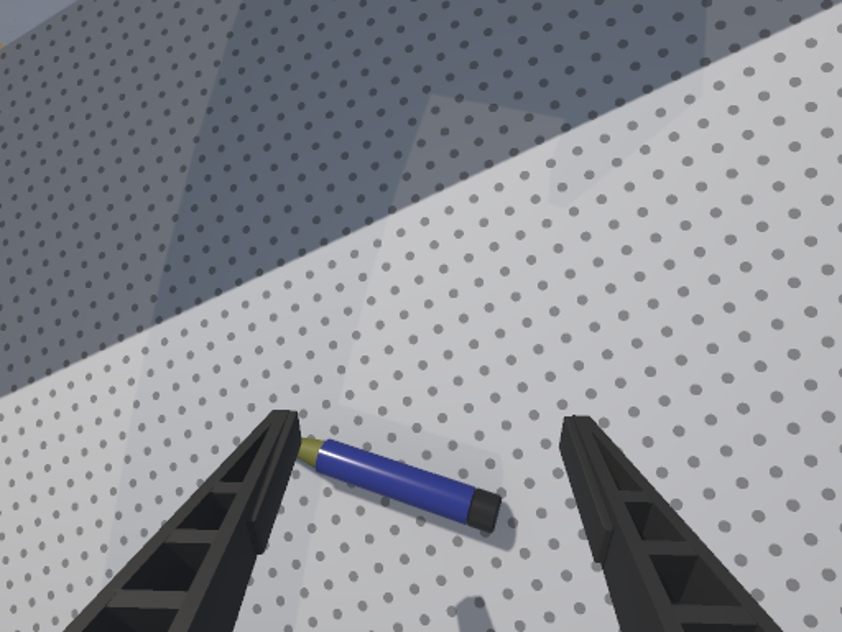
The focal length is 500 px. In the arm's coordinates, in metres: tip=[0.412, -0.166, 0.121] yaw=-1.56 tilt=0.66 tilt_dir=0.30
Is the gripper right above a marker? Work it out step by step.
Marker: at (403, 483)
Where the gripper would land if it went straight down: (471, 414)
Gap right in the image ≈ -0.025 m
Gap up in the image ≈ -0.028 m
Image right, in the arm's axes = (cos(yaw), sin(yaw)) = (cos(-1.56), sin(-1.56)) = (0.011, -1.000)
Image up, in the arm's axes = (-sin(yaw), cos(yaw)) = (1.000, 0.011)
Move = gap right · image right + gap up · image up = -0.025 · (0.011, -1.000) + (-0.028) · (1.000, 0.011) = (-0.028, 0.025) m
Goal = tip + move = (0.412, -0.166) + (-0.028, 0.025) = (0.384, -0.141) m
Length of the move = √((-0.028)² + 0.025²) = 0.038 m
Lined up (within 0.02 m)? 0.038 ≥ 0.02, so no
